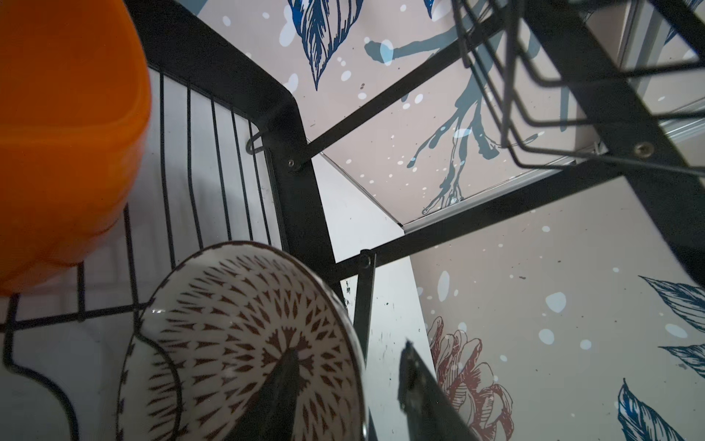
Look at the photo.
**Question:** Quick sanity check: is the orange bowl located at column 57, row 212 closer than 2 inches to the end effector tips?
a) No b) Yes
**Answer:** a) No

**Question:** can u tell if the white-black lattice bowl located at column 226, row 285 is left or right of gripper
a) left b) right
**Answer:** a) left

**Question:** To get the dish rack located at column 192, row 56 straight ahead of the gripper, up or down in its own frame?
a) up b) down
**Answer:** a) up

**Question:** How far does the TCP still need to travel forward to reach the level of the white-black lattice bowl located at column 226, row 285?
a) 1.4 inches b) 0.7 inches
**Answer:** a) 1.4 inches

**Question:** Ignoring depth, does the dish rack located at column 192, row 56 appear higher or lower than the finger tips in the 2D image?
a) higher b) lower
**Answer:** a) higher

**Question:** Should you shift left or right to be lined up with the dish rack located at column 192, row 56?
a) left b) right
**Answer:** a) left

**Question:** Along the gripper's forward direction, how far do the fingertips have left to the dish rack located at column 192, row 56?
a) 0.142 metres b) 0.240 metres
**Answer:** a) 0.142 metres

